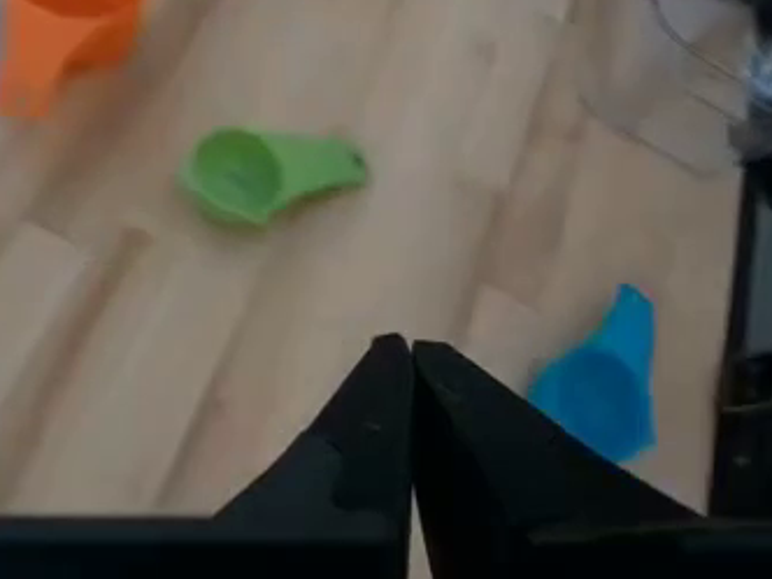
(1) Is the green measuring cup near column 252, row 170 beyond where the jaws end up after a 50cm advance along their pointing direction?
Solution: No.
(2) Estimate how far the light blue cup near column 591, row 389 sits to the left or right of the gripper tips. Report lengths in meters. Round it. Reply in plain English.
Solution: The horizontal offset in the image from the tool tip to the light blue cup near column 591, row 389 is 0.14m right.
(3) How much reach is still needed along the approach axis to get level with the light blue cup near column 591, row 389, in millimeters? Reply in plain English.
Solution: The axial distance from the jaws to the light blue cup near column 591, row 389 is 323mm.
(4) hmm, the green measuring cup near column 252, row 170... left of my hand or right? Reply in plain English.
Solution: To center on the green measuring cup near column 252, row 170, the arm must translate left.
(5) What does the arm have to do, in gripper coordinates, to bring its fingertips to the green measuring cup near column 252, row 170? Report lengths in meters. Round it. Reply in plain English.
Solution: In the end effector's own frame, reaching the green measuring cup near column 252, row 170 takes a move of 0.07m left, 0.06m down and 0.36m forward.
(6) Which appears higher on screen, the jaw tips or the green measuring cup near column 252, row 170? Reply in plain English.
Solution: In the photo, the green measuring cup near column 252, row 170 appears higher than the jaw tips.
